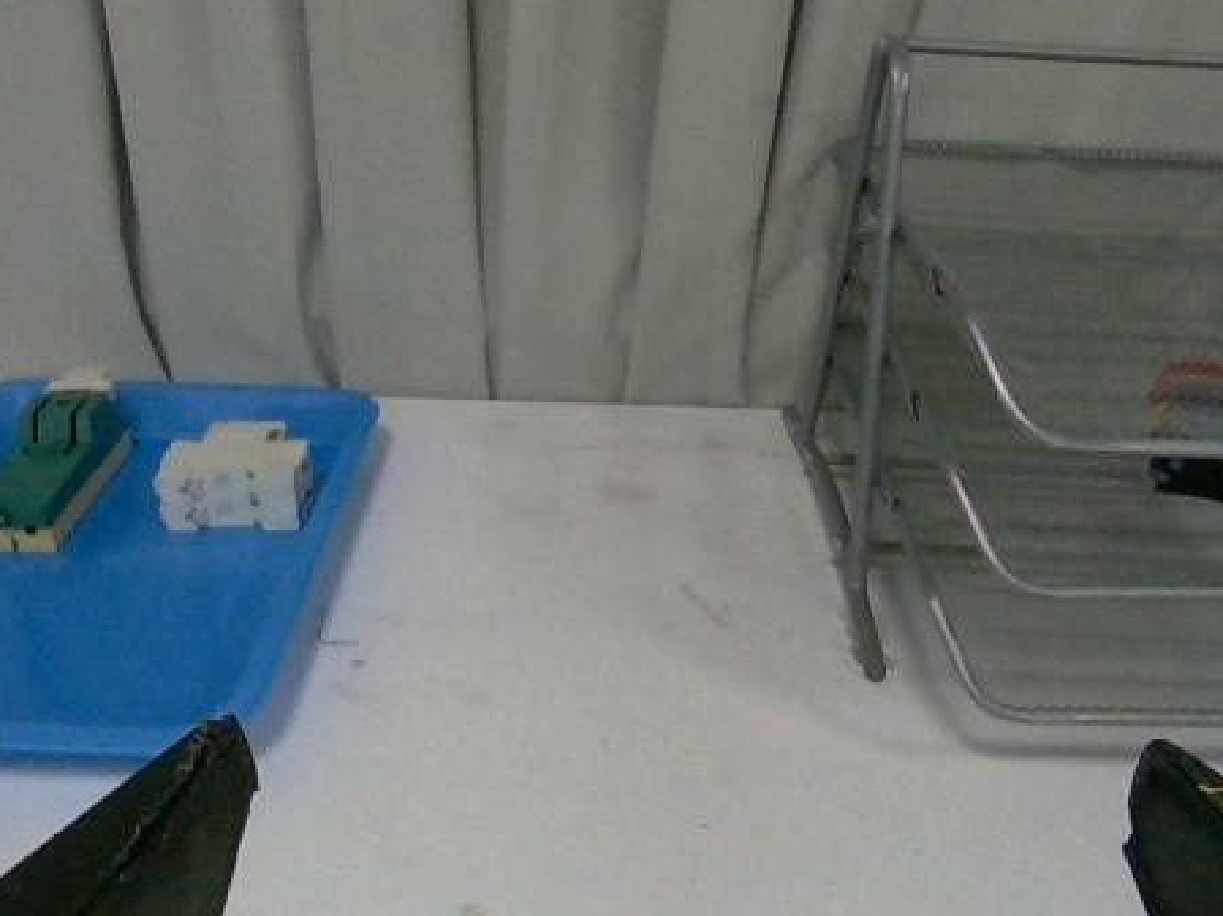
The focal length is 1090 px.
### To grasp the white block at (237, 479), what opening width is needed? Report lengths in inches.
3.3 in.

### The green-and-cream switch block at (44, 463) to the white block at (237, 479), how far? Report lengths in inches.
4.7 in.

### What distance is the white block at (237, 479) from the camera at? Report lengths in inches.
23.4 in.

